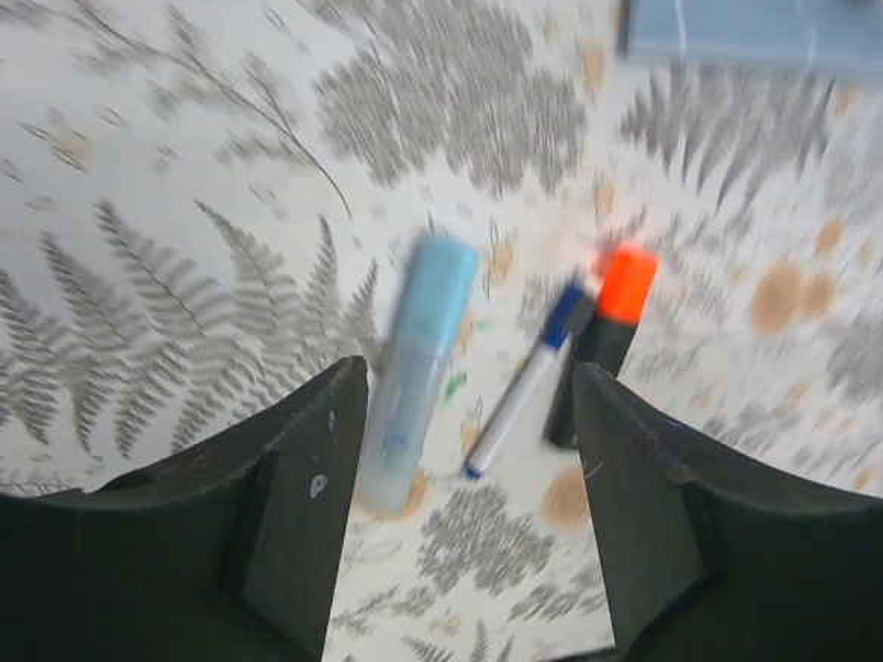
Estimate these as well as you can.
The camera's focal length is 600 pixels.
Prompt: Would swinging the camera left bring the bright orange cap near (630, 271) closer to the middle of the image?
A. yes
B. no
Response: B

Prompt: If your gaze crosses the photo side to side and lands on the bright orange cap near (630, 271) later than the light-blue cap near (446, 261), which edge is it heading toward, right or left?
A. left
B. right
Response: B

